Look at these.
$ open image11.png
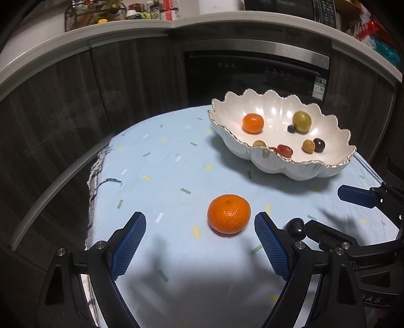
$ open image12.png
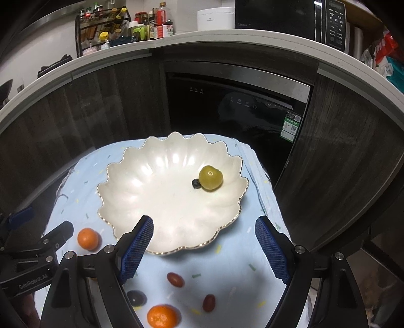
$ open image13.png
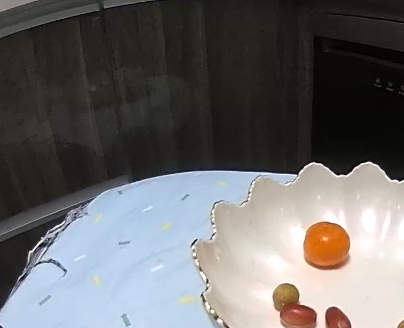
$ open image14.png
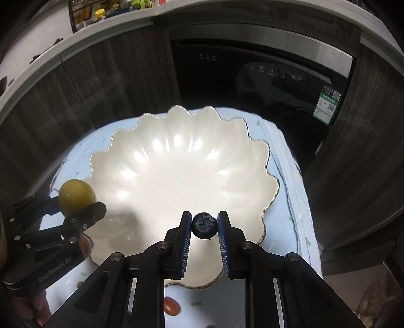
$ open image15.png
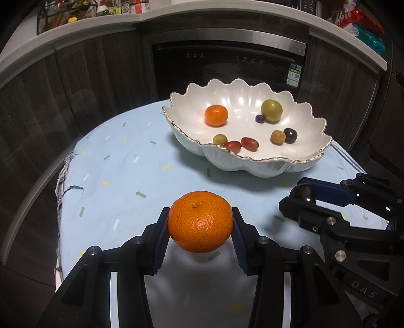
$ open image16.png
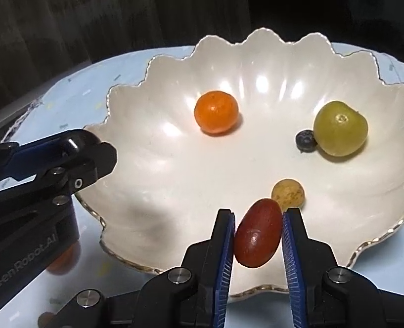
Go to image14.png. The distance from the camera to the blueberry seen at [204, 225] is 11.1 centimetres.
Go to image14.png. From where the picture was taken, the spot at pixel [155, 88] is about 57.3 centimetres away.
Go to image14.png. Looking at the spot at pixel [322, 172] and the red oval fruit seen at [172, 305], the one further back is the spot at pixel [322, 172].
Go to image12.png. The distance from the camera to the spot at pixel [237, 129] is 50.9 centimetres.
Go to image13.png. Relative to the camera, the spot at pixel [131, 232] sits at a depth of 42.2 centimetres.
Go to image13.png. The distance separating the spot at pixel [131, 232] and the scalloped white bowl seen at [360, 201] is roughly 26.0 centimetres.
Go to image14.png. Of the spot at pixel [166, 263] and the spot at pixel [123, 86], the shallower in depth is the spot at pixel [166, 263].
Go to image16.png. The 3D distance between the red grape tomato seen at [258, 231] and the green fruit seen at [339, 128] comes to 15.8 centimetres.
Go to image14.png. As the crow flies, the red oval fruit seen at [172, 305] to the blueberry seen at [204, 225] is 13.0 centimetres.
